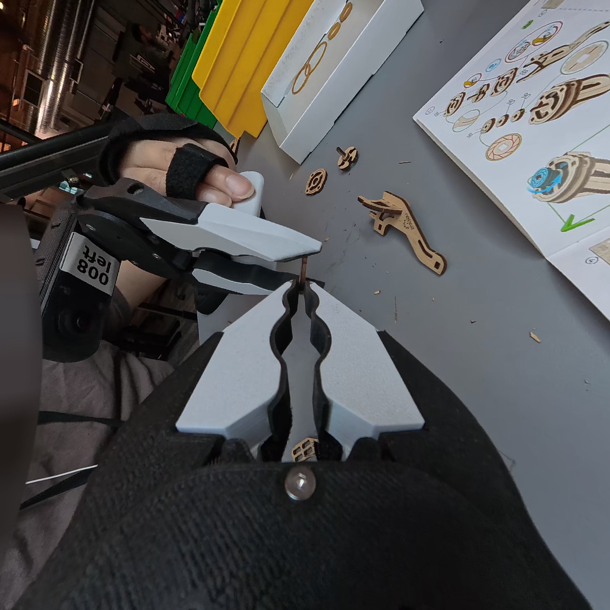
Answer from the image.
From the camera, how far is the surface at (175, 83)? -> 116.8 cm
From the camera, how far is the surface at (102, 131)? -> 54.8 cm
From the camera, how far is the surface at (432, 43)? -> 21.0 cm
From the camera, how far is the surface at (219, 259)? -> 18.3 cm
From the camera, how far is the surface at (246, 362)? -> 8.2 cm
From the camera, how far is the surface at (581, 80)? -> 11.7 cm
